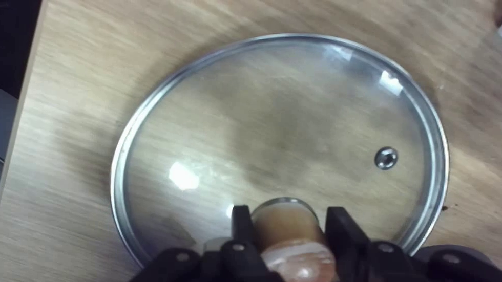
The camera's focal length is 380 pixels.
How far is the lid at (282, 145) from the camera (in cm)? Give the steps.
Physical span ≈ 17.4 cm
Opposite edges: (115, 153), (445, 139)
Span in the image = sqrt((445 - 115)^2 + (153 - 139)^2) = 330 px
Distance from the camera = focal length * physical span / span in the image = 380 * 17.4 / 330 = 20.0 cm
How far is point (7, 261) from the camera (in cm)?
23.5
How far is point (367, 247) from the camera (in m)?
0.131
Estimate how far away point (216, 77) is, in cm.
18.0
